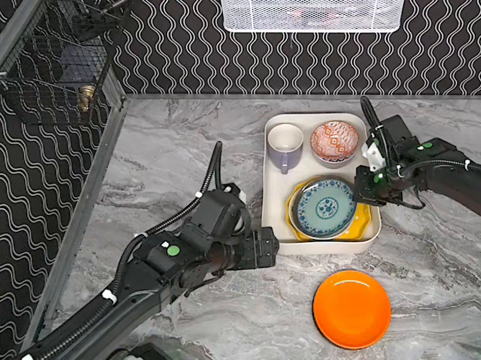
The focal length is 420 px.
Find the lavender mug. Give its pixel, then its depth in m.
(285, 143), 1.076 m
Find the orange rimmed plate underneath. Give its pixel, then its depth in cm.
(349, 300), 85.3 cm
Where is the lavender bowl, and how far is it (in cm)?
(329, 154), 106.1 cm
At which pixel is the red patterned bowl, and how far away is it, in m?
(335, 143), 1.073 m
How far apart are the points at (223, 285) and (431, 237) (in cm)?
47.0
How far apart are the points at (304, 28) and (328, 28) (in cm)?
5.2
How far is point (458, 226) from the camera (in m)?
0.977
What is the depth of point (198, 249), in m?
0.602
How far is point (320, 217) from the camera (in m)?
0.937
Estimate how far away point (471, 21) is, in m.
1.078
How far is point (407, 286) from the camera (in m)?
0.890
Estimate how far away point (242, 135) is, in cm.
114.8
